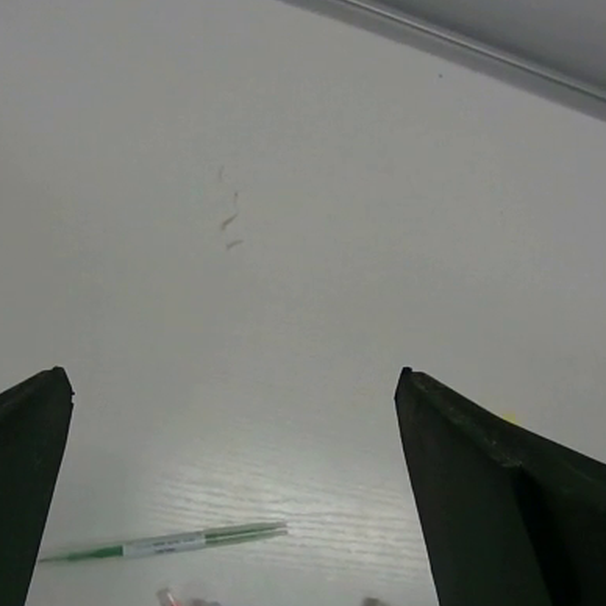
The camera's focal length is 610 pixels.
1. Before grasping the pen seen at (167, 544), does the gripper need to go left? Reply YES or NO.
YES.
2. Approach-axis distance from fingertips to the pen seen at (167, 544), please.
About 4.3 cm.
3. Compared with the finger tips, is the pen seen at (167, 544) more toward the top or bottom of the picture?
Bottom.
